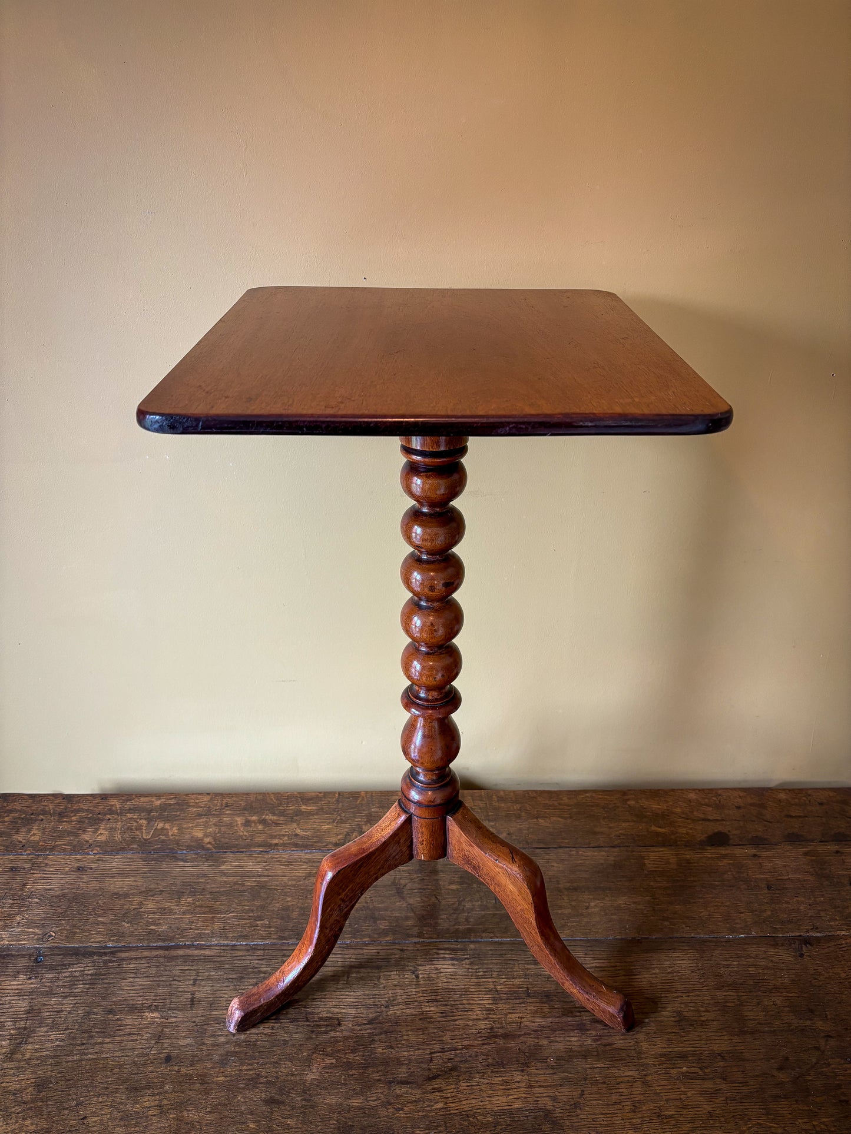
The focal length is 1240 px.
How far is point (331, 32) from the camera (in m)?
1.461
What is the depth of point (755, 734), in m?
1.877
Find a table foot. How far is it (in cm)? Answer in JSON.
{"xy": [329, 914], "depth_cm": 145.5}
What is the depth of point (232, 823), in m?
1.750
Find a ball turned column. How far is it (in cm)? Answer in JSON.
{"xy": [430, 634], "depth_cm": 137.9}
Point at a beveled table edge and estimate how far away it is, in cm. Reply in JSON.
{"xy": [440, 425], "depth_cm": 108.1}
